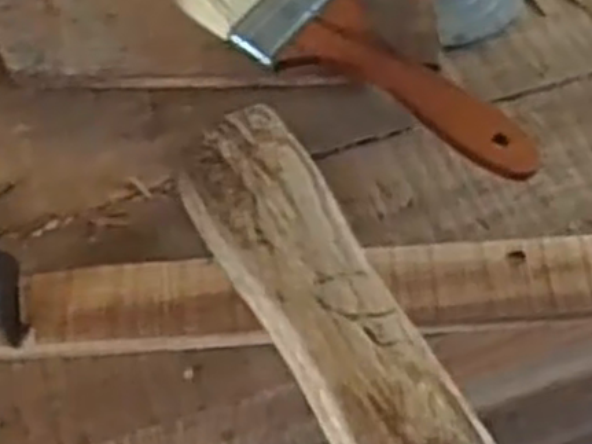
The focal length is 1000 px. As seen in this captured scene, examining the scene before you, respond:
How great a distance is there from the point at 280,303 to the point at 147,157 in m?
0.134

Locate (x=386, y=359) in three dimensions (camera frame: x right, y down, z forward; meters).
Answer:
(0.033, 0.051, 0.378)

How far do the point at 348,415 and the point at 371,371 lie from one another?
0.060 feet

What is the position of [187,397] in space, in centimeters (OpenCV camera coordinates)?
(-4.7, 7.5, 42.8)

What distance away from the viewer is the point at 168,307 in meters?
0.427

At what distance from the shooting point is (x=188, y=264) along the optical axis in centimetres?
43.8

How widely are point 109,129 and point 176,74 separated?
4.3 cm

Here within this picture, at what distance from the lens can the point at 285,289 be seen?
385 mm

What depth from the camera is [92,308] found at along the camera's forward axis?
1.379 ft

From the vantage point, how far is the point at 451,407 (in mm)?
373

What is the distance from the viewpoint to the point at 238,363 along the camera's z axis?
43.7 centimetres

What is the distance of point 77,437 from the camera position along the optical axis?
416 millimetres

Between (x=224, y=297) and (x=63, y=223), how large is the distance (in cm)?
8.9

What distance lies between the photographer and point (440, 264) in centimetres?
44.6

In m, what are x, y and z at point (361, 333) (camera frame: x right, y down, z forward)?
(0.024, 0.041, 0.381)

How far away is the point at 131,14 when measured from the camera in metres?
0.493

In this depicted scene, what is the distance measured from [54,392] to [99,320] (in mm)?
37

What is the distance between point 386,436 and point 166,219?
15.3 cm
